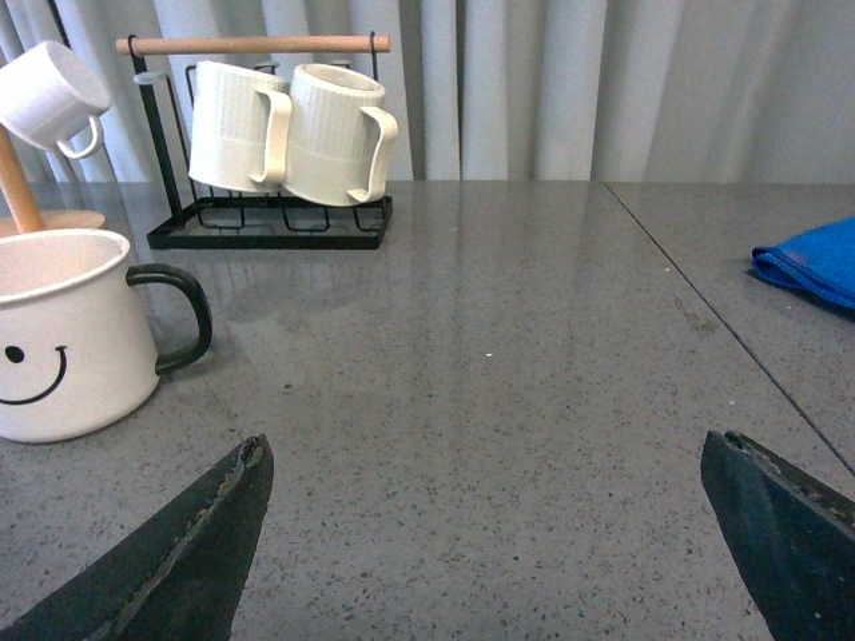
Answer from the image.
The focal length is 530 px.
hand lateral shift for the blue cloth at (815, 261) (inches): 11 right
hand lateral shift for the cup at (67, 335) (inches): 7 left
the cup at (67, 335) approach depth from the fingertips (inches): 5
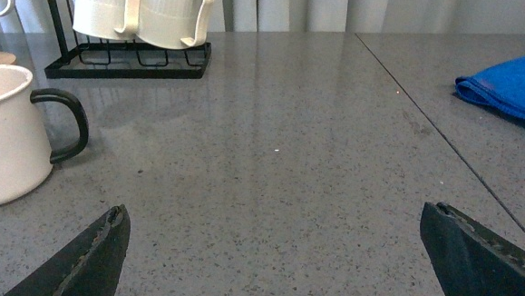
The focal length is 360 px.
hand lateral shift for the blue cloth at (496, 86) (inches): 11 right
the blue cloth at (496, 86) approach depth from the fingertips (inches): 12
